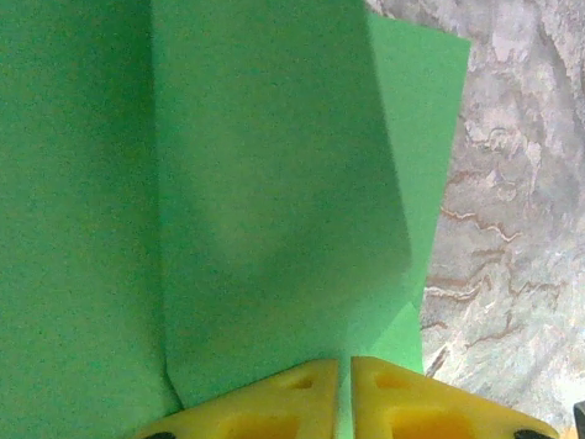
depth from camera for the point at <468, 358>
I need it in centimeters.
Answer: 14.6 cm.
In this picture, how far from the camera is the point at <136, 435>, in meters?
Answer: 0.067 m.
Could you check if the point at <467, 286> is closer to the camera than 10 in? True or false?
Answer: True.
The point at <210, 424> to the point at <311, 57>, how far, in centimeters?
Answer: 5.3 cm.
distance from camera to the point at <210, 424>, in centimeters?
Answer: 6.8 cm.
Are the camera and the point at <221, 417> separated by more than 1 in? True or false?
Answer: True.
